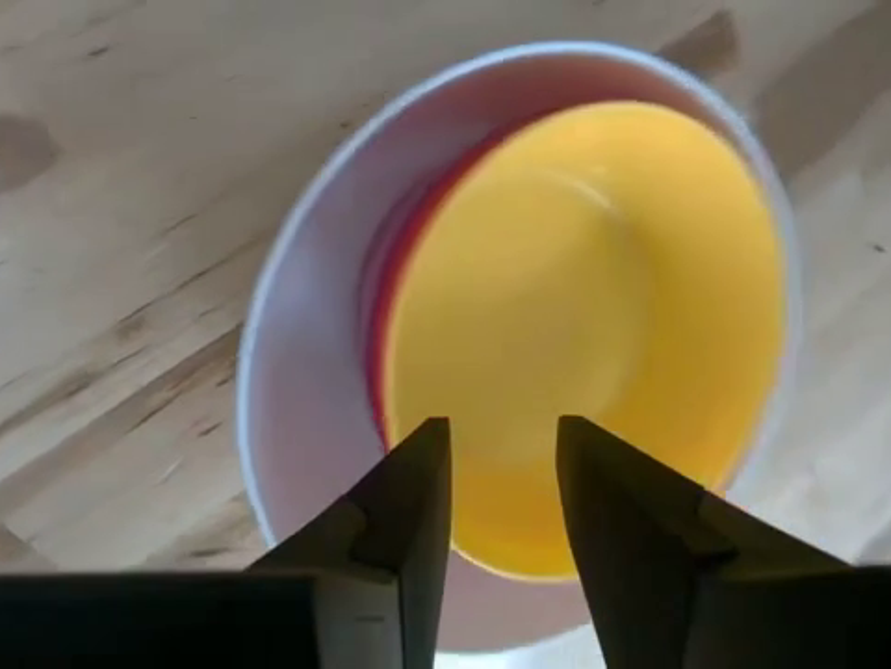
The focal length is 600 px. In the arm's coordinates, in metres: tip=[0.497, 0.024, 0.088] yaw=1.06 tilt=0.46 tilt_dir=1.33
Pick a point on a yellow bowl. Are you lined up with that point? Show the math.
Yellow bowl: at (593, 300)
Where the gripper would land: (360, 330)
Offset right in the picture ≈ 0.067 m
Offset up in the picture ≈ 0.010 m
Picture right, in the arm's axes = (cos(yaw), sin(yaw)) = (cos(1.06), sin(1.06)) = (0.489, 0.872)
Picture up, in the arm's axes = (-sin(yaw), cos(yaw)) = (-0.872, 0.489)
Move = offset right · picture right + offset up · picture up = 0.067 · (0.489, 0.872) + 0.010 · (-0.872, 0.489) = (0.024, 0.063) m
New position = tip + move = (0.497, 0.024) + (0.024, 0.063) = (0.521, 0.087) m
Length of the move = √(0.024² + 0.063²) = 0.067 m
Lined up (within 0.02 m)? 0.067 ≥ 0.02, so no
